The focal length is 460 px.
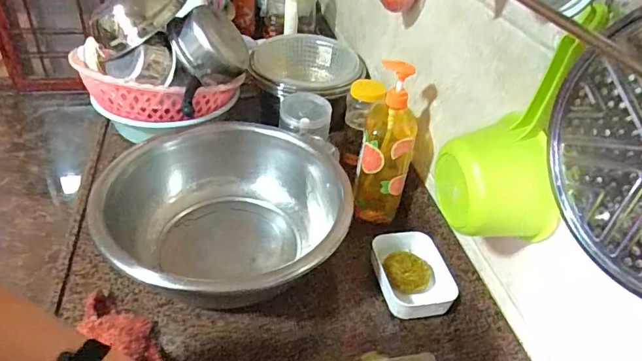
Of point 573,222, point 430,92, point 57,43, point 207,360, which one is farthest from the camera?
point 57,43

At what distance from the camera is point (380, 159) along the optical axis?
0.778 metres

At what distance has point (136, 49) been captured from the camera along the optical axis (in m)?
0.835

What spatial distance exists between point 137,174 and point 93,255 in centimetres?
14.9

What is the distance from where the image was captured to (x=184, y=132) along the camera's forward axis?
862 mm

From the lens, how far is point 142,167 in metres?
0.772

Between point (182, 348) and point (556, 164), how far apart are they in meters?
0.534

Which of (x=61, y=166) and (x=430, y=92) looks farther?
(x=61, y=166)

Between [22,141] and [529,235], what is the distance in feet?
8.101

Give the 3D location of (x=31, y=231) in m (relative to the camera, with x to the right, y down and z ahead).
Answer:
(-1.161, 0.206, 1.854)

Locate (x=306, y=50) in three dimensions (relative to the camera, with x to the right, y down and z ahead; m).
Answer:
(-0.038, -0.333, 1.179)

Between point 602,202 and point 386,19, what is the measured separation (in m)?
0.736

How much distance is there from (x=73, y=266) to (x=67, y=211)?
136.6 cm

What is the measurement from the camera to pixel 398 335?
693 mm

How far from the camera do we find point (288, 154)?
876 millimetres

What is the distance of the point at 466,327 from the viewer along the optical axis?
669 mm

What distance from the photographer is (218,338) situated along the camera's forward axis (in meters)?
0.661

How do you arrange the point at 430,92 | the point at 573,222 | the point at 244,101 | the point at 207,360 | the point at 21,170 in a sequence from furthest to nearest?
the point at 21,170
the point at 244,101
the point at 430,92
the point at 207,360
the point at 573,222

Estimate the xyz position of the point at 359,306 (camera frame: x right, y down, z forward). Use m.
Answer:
(0.061, 0.197, 0.721)

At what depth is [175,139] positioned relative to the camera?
82.1cm

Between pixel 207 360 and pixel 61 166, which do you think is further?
pixel 61 166

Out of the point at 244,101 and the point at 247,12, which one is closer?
the point at 244,101

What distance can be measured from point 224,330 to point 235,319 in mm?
23
